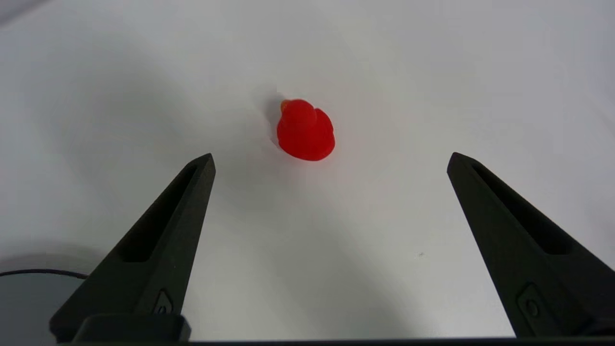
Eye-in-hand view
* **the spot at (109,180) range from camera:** 250 millimetres
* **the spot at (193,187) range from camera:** 100 millimetres
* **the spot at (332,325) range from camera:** 241 millimetres
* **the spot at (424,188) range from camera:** 270 millimetres
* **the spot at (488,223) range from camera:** 96 millimetres
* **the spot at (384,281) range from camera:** 251 millimetres
